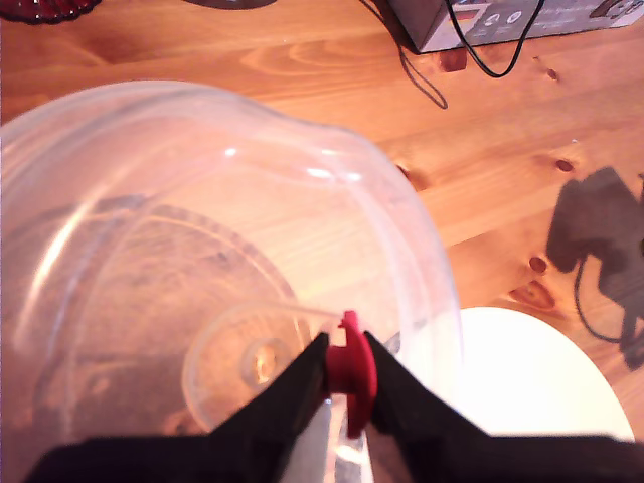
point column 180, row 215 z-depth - 0.266 m.
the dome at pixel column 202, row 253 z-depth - 0.265 m.
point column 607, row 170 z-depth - 0.421 m.
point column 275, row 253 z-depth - 0.283 m.
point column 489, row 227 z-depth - 0.354 m.
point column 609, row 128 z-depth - 0.442 m.
